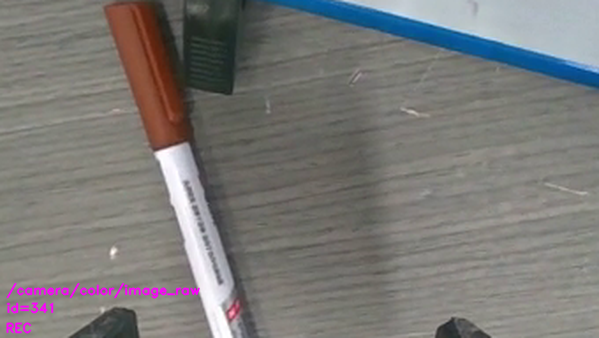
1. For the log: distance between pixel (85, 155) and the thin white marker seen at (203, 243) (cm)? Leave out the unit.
4.4
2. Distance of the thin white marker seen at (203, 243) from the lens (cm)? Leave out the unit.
21.2
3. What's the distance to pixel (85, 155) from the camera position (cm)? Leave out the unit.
22.1
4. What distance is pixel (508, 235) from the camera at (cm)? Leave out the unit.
21.4
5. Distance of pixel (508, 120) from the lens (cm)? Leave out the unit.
21.1
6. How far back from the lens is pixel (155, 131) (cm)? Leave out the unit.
20.9
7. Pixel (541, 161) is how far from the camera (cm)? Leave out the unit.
21.1
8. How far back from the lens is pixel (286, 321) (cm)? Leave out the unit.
22.1
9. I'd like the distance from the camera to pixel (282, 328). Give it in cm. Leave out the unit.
22.2
